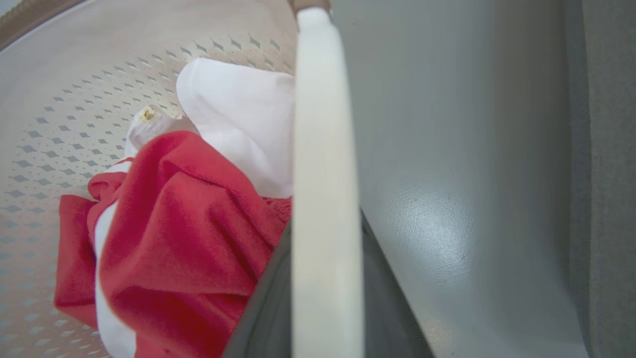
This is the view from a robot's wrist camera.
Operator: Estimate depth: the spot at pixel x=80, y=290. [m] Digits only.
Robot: 0.177
